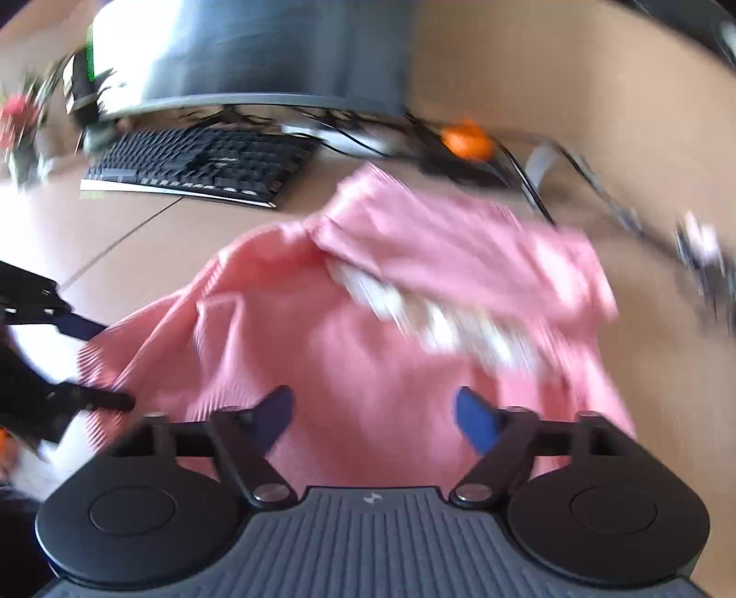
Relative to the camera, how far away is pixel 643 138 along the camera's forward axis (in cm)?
29.1

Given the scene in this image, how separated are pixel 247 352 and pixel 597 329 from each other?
0.895 feet

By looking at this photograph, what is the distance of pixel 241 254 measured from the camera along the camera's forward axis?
22.4 centimetres

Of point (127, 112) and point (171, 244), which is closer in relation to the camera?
point (171, 244)

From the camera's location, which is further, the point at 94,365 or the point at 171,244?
the point at 171,244

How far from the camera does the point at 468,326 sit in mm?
211

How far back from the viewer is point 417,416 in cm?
17.7

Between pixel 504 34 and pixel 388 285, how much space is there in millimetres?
365

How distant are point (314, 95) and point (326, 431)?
1.191 ft

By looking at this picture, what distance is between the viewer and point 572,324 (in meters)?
0.219

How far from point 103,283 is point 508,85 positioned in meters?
0.518

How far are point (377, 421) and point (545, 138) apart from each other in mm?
412

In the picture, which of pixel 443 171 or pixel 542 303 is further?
pixel 443 171

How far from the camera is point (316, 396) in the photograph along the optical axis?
0.597ft

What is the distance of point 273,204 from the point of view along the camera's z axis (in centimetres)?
33.6

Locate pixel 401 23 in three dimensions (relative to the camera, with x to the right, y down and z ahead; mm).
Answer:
(26, -287, 251)

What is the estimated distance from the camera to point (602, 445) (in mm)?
72

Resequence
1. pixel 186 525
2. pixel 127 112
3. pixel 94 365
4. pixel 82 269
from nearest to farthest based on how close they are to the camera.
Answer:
pixel 186 525 → pixel 94 365 → pixel 82 269 → pixel 127 112

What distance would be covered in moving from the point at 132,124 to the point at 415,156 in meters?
0.693

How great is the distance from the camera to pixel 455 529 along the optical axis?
47 mm

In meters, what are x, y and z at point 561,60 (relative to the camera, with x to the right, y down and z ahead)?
(0.227, -0.306, 0.287)

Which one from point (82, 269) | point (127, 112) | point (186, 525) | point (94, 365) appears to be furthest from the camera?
point (127, 112)

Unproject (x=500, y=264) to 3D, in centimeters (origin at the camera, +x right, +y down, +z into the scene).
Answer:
(9.2, -3.5, 23.9)
